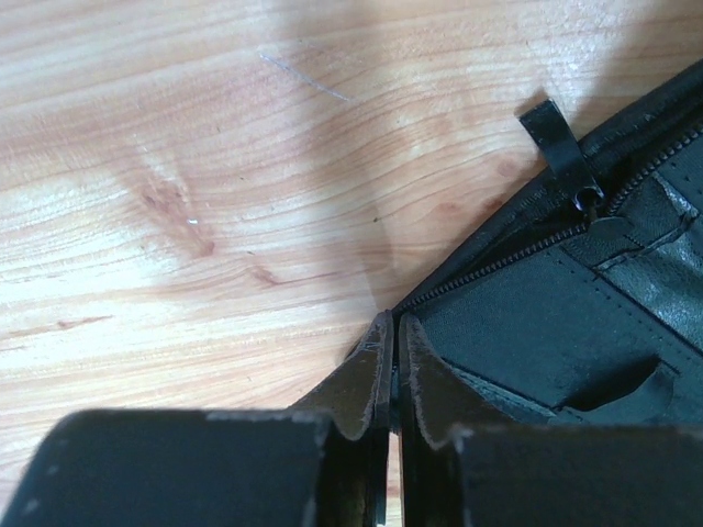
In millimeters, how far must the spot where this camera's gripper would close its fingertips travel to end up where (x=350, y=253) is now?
27

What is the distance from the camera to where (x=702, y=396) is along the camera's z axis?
6.26 inches

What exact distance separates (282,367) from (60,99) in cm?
10.5

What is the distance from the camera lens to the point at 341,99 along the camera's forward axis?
0.113 meters

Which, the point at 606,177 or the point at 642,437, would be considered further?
the point at 606,177

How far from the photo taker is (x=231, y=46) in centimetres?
10.8

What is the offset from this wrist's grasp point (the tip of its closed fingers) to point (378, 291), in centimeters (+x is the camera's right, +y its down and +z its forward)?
(-0.6, -1.0, 0.1)

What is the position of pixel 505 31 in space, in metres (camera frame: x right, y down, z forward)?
(0.033, -0.050, 0.099)

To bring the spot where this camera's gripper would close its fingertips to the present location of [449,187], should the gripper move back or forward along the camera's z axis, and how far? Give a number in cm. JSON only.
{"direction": "back", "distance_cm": 2.4}

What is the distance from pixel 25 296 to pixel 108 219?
49mm

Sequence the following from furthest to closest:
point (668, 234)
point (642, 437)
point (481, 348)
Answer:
point (481, 348)
point (668, 234)
point (642, 437)

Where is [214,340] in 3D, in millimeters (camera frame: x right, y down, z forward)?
(-47, 27, 170)

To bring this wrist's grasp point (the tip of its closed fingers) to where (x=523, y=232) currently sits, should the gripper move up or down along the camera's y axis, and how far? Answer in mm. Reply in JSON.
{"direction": "up", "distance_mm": 28}

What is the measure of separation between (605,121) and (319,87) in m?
0.069

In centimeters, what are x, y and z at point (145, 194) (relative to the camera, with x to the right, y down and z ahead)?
(-5.5, -1.9, 13.5)

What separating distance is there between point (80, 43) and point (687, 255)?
0.162 metres

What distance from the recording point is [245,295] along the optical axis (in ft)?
0.510

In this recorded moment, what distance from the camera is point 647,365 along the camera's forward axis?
152 mm

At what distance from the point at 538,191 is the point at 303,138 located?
0.062 m

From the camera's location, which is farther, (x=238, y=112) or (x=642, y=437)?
(x=238, y=112)

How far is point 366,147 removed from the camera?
0.120m

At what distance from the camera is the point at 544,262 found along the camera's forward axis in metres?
0.133

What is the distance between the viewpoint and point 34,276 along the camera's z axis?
0.157 m

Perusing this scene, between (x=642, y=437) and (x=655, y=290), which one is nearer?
(x=642, y=437)

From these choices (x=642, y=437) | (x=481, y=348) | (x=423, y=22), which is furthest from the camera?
(x=481, y=348)

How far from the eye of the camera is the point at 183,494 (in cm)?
3.2

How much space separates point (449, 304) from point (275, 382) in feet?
0.248
